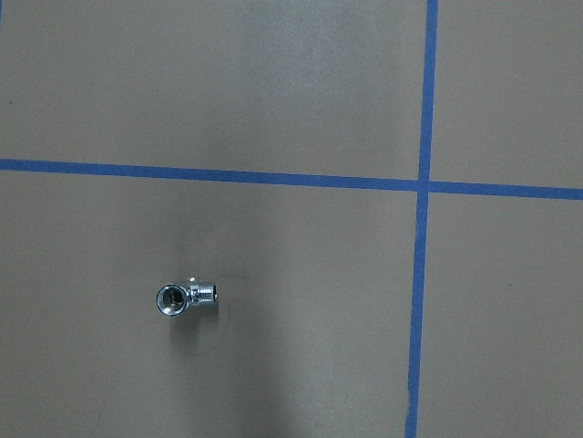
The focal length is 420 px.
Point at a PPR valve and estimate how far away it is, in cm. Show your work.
Pixel: (175, 297)
Edges: (157, 303), (215, 288)
Apparent size = √((215 - 157)² + (303 - 288)²) = 60 px
Actual size ≈ 4.7 cm
Depth = focal length · actual size / apparent size = 420 · 4.7 / 60 = 32.9 cm
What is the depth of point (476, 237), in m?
0.379
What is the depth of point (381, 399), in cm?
37.8
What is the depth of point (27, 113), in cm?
38.7
